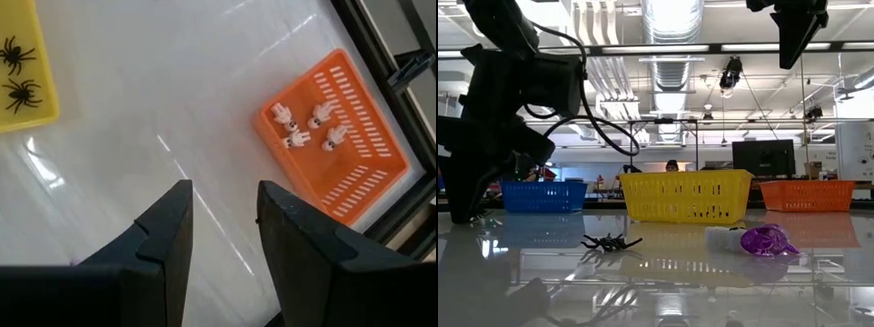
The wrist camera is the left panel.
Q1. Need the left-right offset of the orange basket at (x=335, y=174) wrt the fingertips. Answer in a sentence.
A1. It's 145 mm to the right.

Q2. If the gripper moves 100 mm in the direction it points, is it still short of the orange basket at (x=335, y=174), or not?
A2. yes

